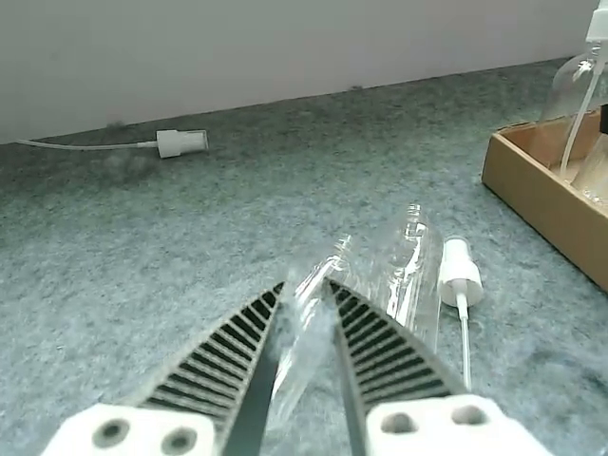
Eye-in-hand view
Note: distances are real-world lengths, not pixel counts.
Question: Could you work out the distance between point [567, 180] and point [136, 121]?
Answer: 14.8 inches.

Question: Compute the depth of point [567, 180] in camera coordinates.
Answer: 12.2 inches.

Question: Pick the farther one: point [276, 244] or point [136, 121].
Answer: Point [136, 121].

Question: Okay, point [28, 195] versus point [415, 115]: which one's closer to the camera?
Answer: Point [28, 195].

Question: Find the distance between point [322, 212] and the camera.
Answer: 12.1 inches.

Question: Tell me the distance from the viewpoint to point [294, 399].
Answer: 7.9 inches.

